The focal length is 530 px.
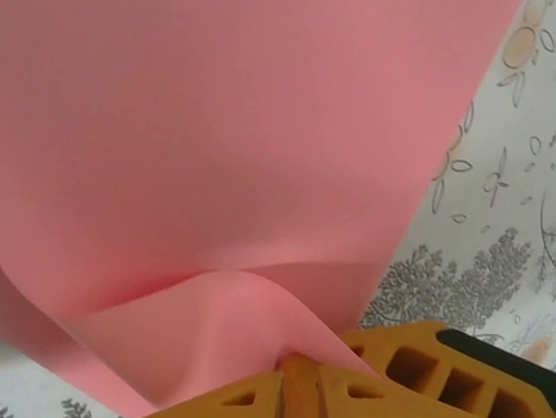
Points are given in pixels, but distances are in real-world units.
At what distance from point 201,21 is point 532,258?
0.573ft

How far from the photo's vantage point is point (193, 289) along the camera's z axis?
10.3 cm

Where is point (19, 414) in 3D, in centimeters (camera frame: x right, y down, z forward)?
(-4.7, 3.8, 9.7)

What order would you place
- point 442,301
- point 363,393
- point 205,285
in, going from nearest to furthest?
point 363,393 < point 205,285 < point 442,301

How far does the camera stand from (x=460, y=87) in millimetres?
125

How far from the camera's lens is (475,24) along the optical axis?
0.386 ft

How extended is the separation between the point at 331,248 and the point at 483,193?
6.1 centimetres

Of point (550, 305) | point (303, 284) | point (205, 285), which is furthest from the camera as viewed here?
point (550, 305)

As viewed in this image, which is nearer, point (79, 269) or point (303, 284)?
point (79, 269)

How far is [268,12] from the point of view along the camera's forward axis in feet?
0.28

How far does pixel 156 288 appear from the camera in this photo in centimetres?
10.0

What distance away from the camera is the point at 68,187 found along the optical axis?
0.266 feet

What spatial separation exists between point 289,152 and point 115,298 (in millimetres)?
42

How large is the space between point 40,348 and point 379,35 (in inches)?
3.36

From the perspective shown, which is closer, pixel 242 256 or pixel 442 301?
pixel 242 256

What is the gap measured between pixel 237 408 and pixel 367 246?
2.65 inches

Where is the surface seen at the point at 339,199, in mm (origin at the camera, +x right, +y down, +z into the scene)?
(14, -2, 118)

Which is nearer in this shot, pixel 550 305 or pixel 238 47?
pixel 238 47

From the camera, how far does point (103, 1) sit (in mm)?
72

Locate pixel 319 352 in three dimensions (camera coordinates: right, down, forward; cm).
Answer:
(0.8, 2.6, 9.4)

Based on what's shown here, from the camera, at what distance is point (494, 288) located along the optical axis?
0.644ft

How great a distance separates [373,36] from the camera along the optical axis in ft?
0.33

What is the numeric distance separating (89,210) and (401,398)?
56 mm
